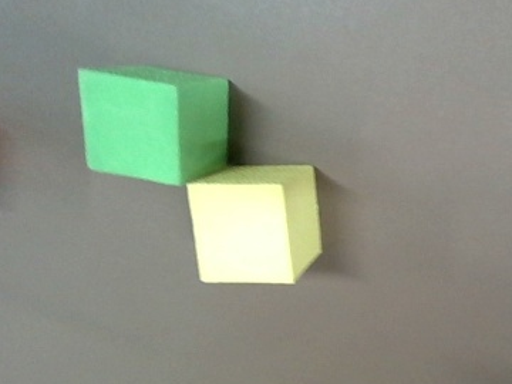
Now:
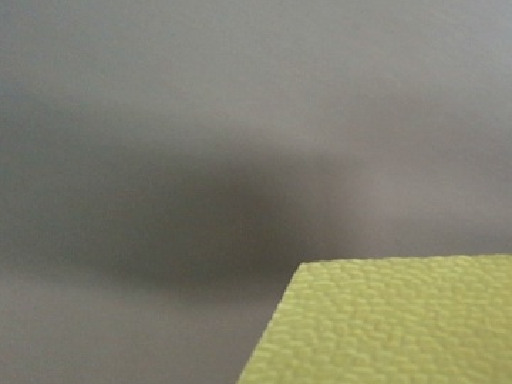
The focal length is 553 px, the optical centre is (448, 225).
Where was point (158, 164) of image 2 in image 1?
out of view
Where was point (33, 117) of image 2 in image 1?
out of view
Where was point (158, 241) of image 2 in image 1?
out of view
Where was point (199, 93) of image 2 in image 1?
out of view
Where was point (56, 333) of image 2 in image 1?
out of view
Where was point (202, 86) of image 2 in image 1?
out of view
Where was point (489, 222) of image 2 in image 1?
out of view
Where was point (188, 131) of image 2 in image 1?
out of view
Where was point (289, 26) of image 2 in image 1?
out of view
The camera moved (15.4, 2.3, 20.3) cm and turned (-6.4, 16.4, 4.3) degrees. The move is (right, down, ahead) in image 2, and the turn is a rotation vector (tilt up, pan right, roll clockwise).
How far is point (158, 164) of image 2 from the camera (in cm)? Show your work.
In image 1: out of view, so can't triangulate
Depth ≈ 21.4 cm
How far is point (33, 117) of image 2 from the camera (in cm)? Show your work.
In image 1: out of view, so can't triangulate
Depth ≈ 19.8 cm
